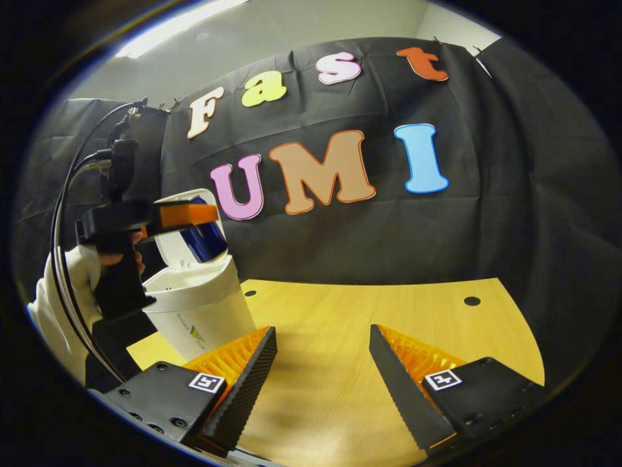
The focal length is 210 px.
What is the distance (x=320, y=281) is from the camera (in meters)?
0.827

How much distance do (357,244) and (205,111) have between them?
1126 millimetres

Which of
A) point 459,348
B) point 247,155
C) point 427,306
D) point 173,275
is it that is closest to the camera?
point 459,348

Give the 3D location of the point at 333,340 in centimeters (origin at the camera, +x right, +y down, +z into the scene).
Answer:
(5.3, 29.1, 45.3)

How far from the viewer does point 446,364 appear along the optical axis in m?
0.073

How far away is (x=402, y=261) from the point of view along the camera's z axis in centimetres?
70.2

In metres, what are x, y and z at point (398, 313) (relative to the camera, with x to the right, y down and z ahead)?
(0.243, 0.245, 0.514)

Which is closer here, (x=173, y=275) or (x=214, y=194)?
(x=173, y=275)

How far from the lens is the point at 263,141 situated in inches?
31.45

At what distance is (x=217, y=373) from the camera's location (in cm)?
7.6

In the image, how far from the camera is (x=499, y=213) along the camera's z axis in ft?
1.758

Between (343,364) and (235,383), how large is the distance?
385mm

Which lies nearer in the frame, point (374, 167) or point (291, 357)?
point (291, 357)

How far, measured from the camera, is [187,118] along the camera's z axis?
0.945 metres

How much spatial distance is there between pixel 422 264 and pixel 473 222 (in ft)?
0.845

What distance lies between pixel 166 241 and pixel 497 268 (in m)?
1.070

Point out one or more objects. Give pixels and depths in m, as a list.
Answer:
- bench (362, 338): 0.442 m
- white garbage bin (200, 315): 0.281 m

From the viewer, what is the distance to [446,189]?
0.604 metres
